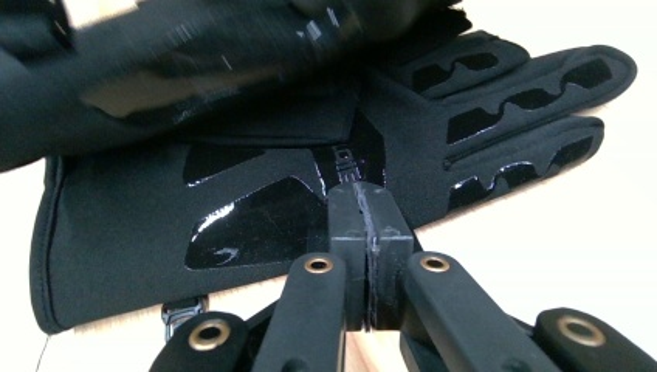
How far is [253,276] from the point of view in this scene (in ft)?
0.376

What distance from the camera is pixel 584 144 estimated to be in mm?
121

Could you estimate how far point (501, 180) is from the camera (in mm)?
121

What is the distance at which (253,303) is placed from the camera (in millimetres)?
110

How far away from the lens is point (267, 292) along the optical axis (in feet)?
0.367

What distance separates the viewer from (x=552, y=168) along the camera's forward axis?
11.9 cm

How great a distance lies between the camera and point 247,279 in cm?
11.4
